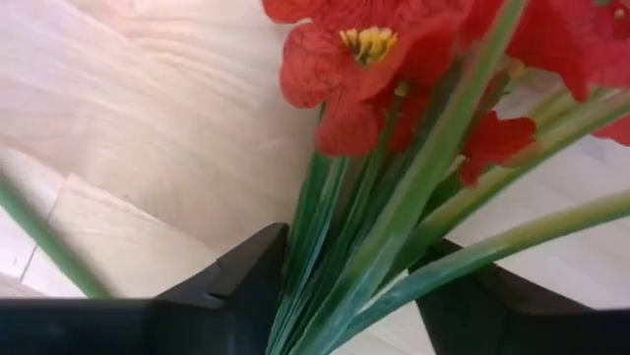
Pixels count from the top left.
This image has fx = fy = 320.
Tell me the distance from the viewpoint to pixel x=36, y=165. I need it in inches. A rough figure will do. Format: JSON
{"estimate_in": 4}
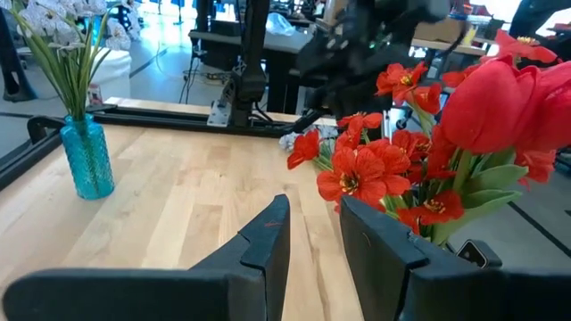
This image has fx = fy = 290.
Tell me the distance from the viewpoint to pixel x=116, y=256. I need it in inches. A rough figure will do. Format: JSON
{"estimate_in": 15}
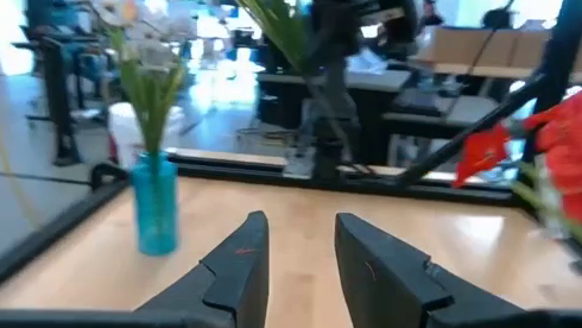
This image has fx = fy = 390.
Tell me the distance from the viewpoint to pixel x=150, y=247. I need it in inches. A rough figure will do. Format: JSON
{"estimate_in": 20}
